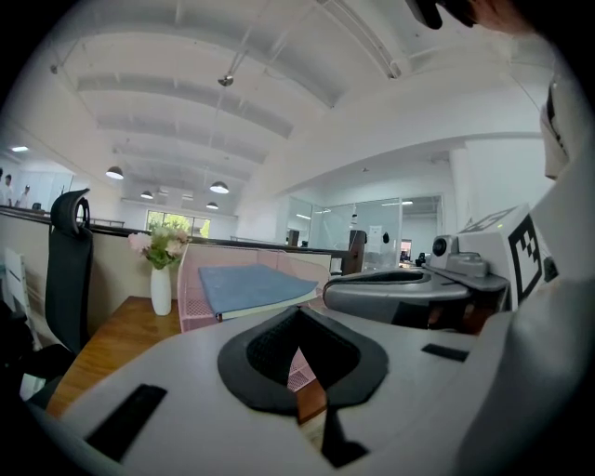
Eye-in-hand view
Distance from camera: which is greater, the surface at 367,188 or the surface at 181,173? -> surface at 181,173
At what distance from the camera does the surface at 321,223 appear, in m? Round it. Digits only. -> 4.4
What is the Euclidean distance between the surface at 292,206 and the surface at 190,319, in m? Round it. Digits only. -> 4.1
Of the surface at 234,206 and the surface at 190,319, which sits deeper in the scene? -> surface at 234,206
